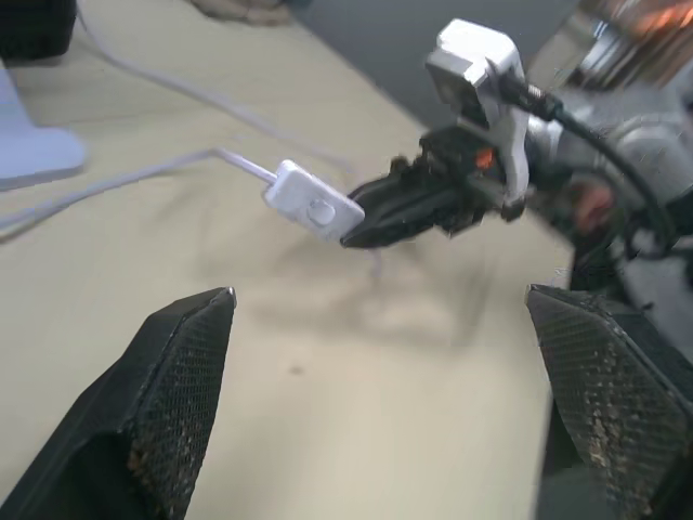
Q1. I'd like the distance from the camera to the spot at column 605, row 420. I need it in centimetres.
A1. 7.2 centimetres

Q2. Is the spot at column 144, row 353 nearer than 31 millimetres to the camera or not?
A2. no

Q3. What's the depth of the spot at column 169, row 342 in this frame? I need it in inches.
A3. 2.7 inches

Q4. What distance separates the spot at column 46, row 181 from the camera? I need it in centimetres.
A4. 24.4 centimetres

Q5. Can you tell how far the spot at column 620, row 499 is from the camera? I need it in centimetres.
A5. 6.8 centimetres

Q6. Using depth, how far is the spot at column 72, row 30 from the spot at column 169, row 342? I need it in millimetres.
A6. 370 millimetres

